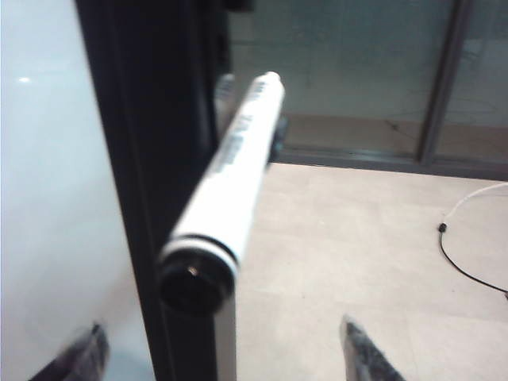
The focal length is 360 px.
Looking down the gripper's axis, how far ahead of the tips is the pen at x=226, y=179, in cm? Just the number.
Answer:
1.1
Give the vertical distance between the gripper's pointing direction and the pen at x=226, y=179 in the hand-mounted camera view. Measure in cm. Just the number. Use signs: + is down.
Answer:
-3.9
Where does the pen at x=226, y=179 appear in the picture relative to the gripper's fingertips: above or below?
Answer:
above
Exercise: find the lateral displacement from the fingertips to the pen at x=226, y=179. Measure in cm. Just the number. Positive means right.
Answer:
+0.1
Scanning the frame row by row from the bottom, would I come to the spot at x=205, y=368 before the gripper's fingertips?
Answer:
yes
